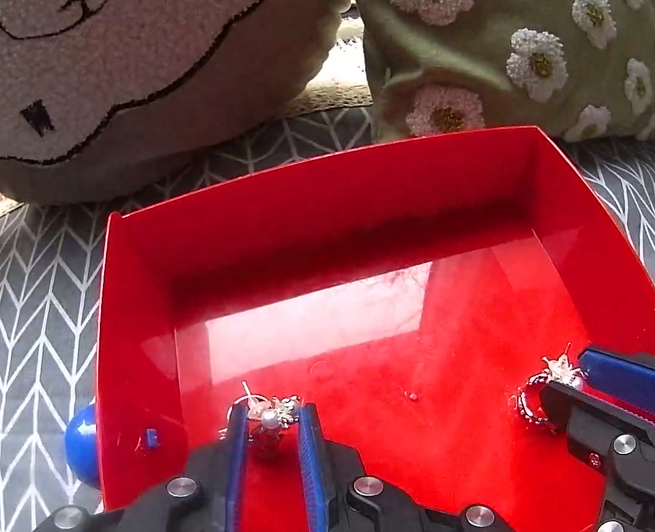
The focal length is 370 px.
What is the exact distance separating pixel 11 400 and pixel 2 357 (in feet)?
0.115

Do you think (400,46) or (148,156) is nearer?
(400,46)

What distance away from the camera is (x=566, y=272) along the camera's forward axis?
0.164 meters

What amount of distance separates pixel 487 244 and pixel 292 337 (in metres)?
0.110

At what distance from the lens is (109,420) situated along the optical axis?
88 mm

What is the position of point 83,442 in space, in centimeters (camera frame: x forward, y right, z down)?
(9.4, -8.0, 5.7)

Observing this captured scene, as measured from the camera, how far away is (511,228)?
7.32 inches

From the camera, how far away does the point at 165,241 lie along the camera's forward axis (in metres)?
0.151

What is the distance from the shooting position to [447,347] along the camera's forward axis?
15.3 cm

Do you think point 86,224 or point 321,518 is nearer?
point 321,518

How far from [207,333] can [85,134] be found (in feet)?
0.448

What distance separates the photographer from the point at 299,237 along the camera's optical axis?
0.174 metres

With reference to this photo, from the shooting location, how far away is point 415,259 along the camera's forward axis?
0.178m

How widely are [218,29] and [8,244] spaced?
9.15 inches

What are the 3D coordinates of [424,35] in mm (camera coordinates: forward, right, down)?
(174, 59, -129)

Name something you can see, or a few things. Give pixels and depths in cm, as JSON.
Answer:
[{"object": "red tray", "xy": [389, 193], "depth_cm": 16.8}, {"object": "pearl-and-silver ornament", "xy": [271, 417], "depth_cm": 11.5}]

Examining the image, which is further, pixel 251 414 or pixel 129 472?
pixel 251 414

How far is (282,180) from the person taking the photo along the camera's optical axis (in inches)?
5.82
